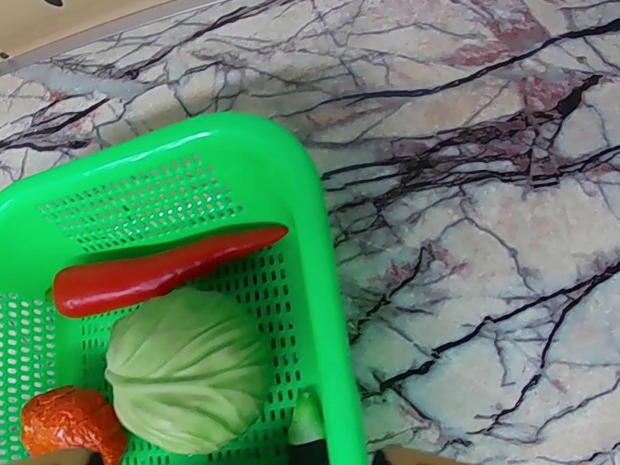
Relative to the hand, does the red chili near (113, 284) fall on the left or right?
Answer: Confirmed: left.
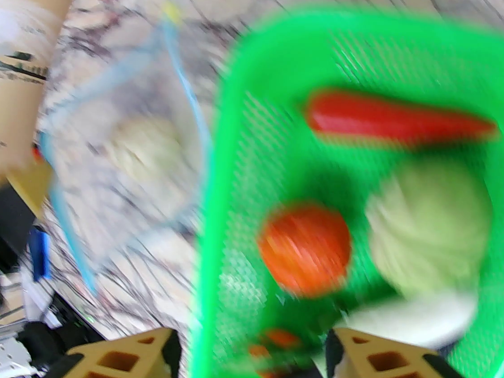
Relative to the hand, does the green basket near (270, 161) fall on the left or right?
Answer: Confirmed: right.
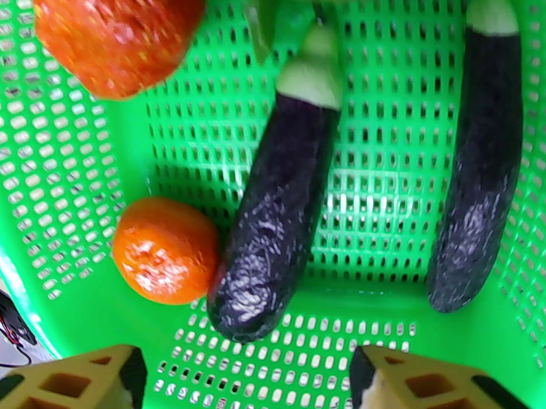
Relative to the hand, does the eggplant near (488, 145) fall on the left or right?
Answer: Confirmed: right.
